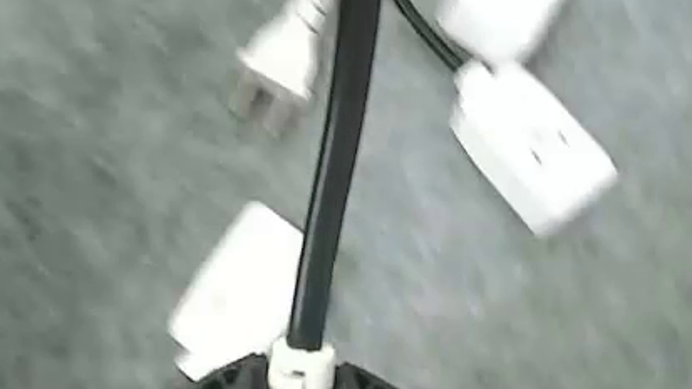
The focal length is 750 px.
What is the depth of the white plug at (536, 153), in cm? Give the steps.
True size ≈ 6.3 cm
Opposite edges: (463, 69), (583, 207)
Size in pixels = √((583 - 463)² + (207 - 69)²) = 183 px
Depth = focal length × true size / size in pixels = 750 × 6.3 / 183 = 25.8 cm
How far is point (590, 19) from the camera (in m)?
0.281
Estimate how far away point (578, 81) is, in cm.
27.8
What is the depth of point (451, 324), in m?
0.260
